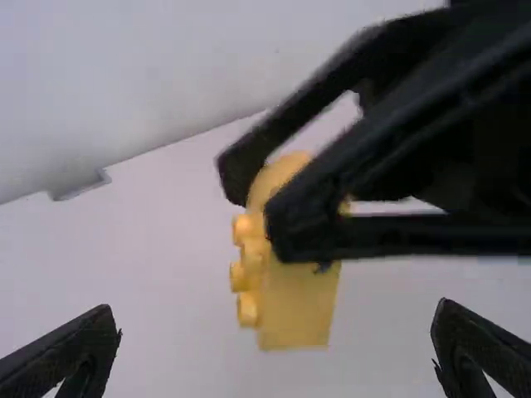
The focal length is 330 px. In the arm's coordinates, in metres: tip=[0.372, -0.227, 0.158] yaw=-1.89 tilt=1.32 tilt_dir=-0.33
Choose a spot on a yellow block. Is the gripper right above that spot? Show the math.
Yellow block: pixel (298, 293)
Spot straight below the gripper: (274, 319)
Error right in the picture ≈ 0.006 m
Error up in the picture ≈ 0.002 m
Picture right, in the arm's axes = (cos(yaw), sin(yaw)) = (cos(-1.89), sin(-1.89)) = (-0.314, -0.949)
Picture up, in the arm's axes = (-sin(yaw), cos(yaw)) = (0.949, -0.314)
Move = error right * picture right + error up * picture up = 0.006 * (-0.314, -0.949) + 0.002 * (0.949, -0.314) = (0.000, -0.006) m
New position = tip + move = (0.372, -0.227) + (0.000, -0.006) = (0.372, -0.233) m
Length of the move = sqrt(0.000^2 + (-0.006)^2) = 0.006 m
Lined up (within 0.02 m)? 0.006 < 0.02, so yes
